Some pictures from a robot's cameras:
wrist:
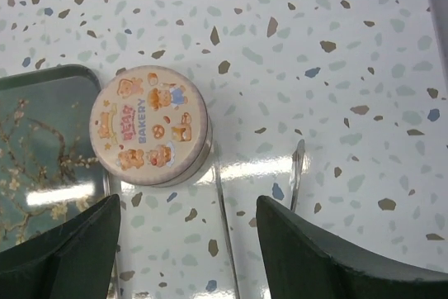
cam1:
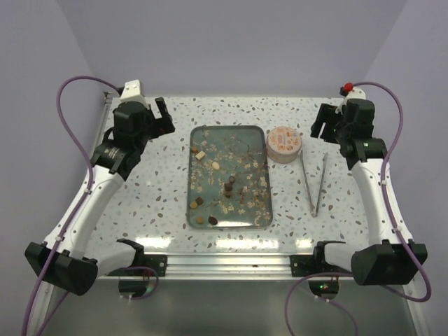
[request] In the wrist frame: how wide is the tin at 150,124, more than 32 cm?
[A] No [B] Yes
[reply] A
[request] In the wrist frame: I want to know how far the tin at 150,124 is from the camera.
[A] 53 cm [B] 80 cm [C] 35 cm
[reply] C
